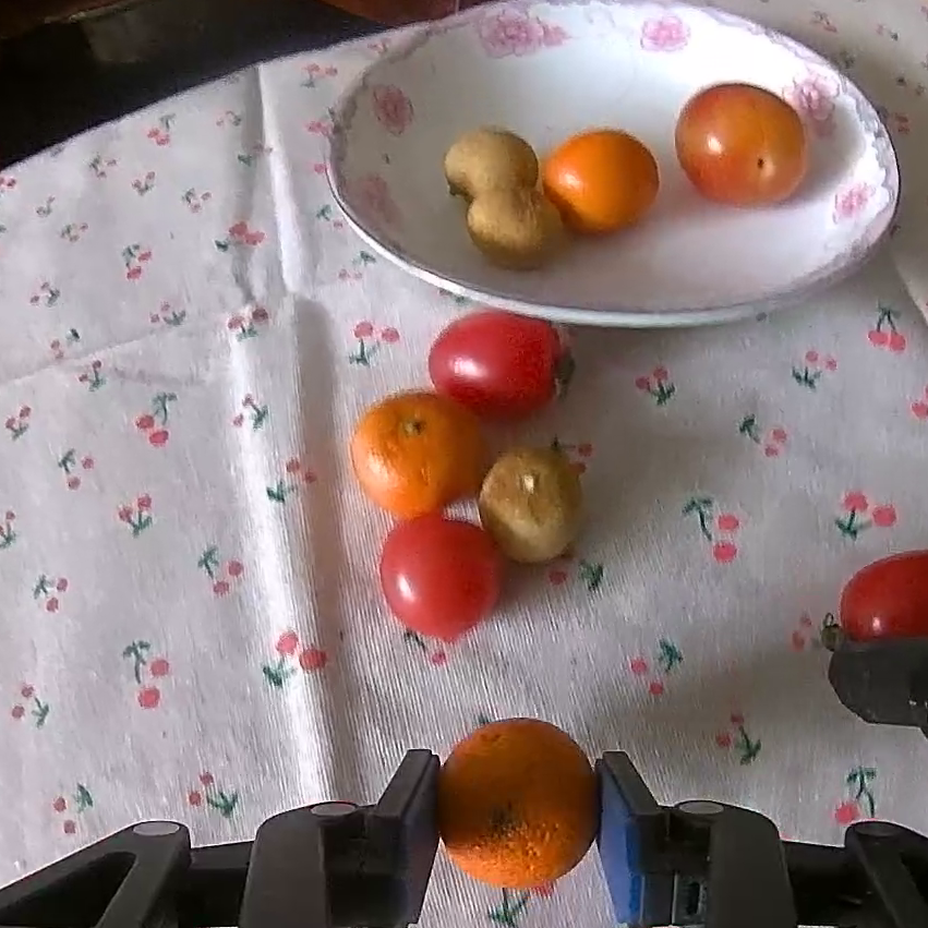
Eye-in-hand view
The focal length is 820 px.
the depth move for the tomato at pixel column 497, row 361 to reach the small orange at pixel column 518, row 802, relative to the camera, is closer
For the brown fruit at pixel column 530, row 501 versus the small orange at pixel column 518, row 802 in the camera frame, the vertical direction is up.
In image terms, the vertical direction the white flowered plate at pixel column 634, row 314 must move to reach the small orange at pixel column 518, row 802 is down.
